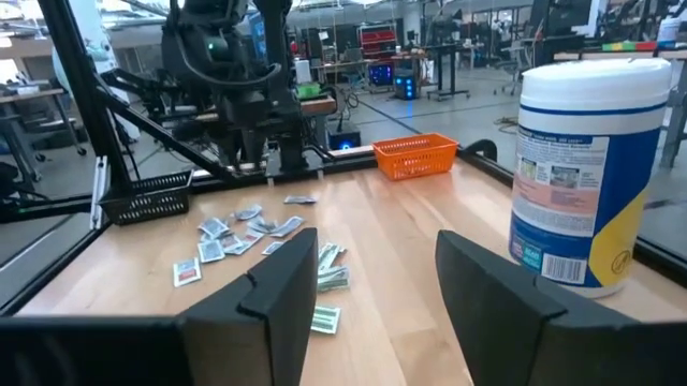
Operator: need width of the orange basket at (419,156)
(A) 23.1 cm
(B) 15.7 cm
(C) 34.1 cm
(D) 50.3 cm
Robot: B
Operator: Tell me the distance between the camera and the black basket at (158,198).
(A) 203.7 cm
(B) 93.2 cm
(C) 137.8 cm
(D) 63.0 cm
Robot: D
